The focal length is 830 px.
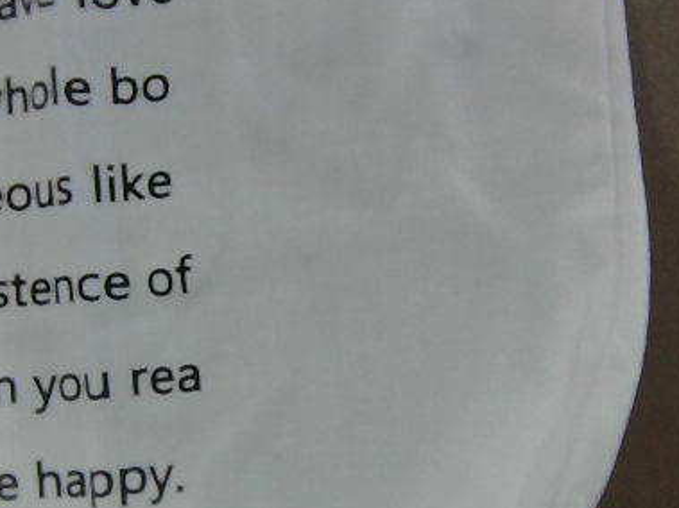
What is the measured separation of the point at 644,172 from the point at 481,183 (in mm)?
36

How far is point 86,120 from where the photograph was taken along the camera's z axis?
0.658ft

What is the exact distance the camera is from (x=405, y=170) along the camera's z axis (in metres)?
0.187

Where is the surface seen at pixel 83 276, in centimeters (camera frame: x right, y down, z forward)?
(-5.9, 0.5, 19.8)

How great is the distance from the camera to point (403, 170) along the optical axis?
18.7cm

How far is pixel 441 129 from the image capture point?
0.186 meters

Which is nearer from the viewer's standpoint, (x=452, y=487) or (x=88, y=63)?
(x=452, y=487)

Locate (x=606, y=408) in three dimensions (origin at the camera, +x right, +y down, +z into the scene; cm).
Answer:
(5.7, 3.3, 17.0)

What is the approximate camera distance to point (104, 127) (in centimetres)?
20.0

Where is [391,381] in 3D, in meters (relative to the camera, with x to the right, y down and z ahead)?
(0.012, 0.029, 0.183)

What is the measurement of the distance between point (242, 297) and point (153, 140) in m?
0.042

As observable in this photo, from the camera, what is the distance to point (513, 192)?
182mm

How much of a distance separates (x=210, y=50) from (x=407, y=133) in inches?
1.96

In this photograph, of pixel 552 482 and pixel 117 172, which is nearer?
pixel 552 482

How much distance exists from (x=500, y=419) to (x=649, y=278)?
0.148ft

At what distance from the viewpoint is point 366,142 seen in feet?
0.621

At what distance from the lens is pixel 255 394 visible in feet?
0.619

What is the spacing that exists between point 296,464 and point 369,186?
65mm

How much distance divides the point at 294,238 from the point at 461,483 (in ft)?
0.218

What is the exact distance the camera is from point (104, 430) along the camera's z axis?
0.194 metres
